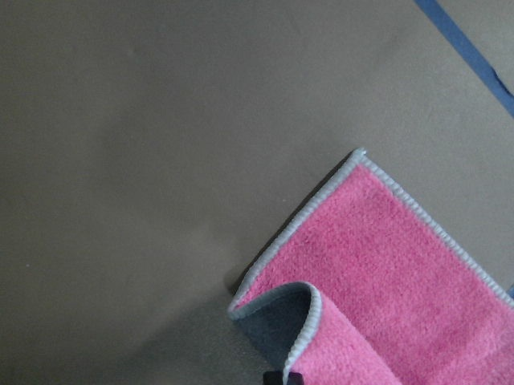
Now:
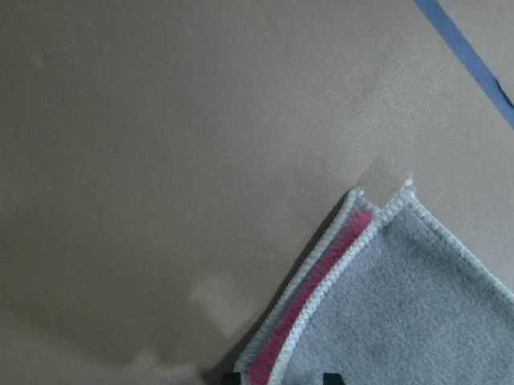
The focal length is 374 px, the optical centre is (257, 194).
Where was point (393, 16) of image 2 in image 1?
[397, 15]
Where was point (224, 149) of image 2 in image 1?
[252, 117]
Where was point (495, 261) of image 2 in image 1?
[482, 226]
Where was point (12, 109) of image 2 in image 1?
[112, 83]
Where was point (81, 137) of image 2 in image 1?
[154, 104]
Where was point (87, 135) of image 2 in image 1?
[158, 103]
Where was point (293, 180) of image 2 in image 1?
[304, 143]
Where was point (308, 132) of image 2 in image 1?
[318, 107]
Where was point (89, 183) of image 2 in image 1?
[158, 136]
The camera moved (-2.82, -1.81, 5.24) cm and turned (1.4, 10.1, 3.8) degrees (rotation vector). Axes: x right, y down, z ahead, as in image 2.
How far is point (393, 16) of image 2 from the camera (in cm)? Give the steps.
Match in image 1: (397, 15)
Lens distortion: small
With the camera's turn undone = (397, 15) rotated by (-1.4, -10.1, -3.8) degrees = (314, 28)
Shift in x = 314 - 393 = -79 px
Pixels from centre = 314 - 257 = 57 px
Depth = (focal length · move right - pixels from centre · move ahead) / shift = (374 · (-2.82) - 57 · 5.24) / (-79) = (-1054.68 - 298.68) / (-79) = -1353.36 / (-79) = 17.1 cm
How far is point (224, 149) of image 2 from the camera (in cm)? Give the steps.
Match in image 1: (252, 117)
Lens distortion: small
With the camera's turn undone = (252, 117) rotated by (-1.4, -10.1, -3.8) degrees = (181, 128)
Shift in x = 181 - 224 = -43 px
Pixels from centre = 181 - 257 = -76 px
Depth = (focal length · move right - pixels from centre · move ahead) / shift = (374 · (-2.82) - (-76) · 5.24) / (-43) = (-1054.68 - (-398.24)) / (-43) = -656.44 / (-43) = 15.3 cm
